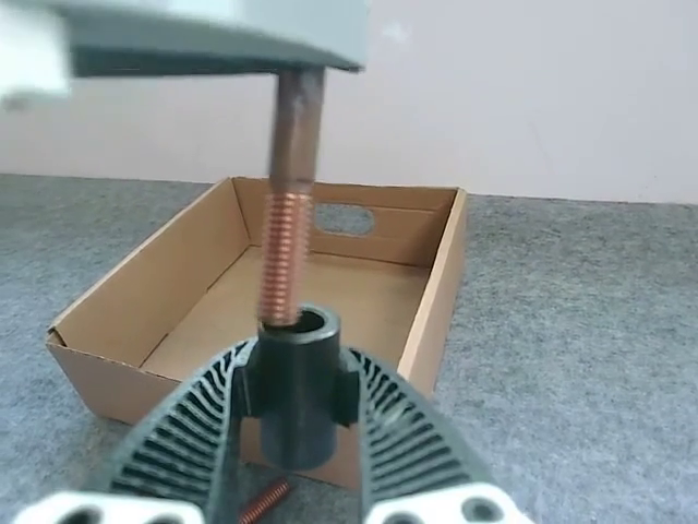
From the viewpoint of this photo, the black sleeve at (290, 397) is 10.5cm away.
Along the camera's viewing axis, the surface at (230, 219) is 38.1cm out.
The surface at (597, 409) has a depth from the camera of 25.3cm.
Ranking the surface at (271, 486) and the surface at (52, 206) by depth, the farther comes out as the surface at (52, 206).
